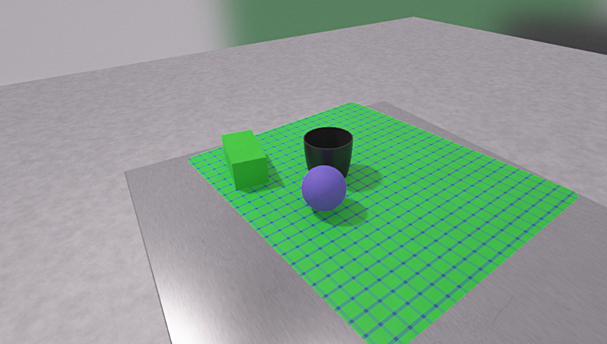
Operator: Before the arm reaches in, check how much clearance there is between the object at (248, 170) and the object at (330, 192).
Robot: 0.08 m
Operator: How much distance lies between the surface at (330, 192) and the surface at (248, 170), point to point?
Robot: 0.16 m
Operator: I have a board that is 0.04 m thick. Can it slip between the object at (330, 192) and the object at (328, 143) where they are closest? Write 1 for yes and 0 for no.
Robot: 0
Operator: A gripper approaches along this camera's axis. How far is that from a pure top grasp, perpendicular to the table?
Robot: 58°
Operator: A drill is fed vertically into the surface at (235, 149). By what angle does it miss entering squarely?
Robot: 0°
